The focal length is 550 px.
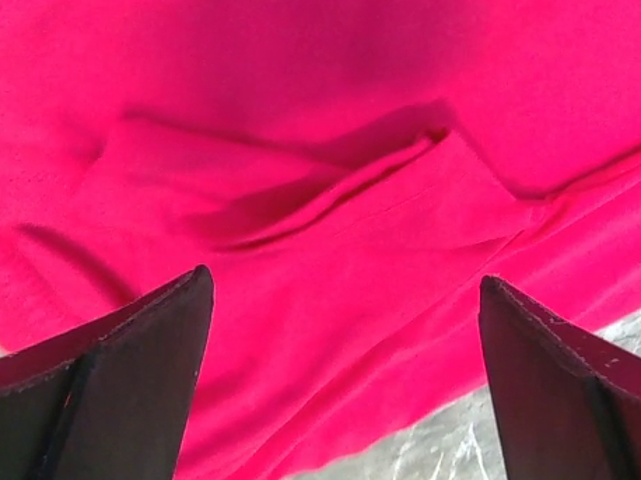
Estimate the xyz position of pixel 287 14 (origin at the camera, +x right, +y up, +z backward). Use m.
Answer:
(-0.010, 0.072, -0.174)

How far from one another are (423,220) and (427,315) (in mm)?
54

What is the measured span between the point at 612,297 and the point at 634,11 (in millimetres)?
156

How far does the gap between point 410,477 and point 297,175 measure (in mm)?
227

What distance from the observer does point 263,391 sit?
24.3 cm

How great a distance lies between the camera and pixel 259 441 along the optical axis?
24.9 cm

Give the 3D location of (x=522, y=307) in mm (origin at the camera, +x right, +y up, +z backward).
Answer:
(43, -14, -114)

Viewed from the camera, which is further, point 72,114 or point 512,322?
point 72,114

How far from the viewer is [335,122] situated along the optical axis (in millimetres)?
197

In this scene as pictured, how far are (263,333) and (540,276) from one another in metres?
0.14

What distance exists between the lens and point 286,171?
0.651 feet

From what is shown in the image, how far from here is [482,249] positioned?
243mm

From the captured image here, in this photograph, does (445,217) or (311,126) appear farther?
(445,217)

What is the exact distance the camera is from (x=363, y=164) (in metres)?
0.21

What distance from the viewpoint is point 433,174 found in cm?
21.4

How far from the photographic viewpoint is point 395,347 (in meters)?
0.26

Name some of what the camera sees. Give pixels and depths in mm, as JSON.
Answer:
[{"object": "cloth", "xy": [382, 49], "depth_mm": 188}]

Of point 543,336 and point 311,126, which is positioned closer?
point 543,336
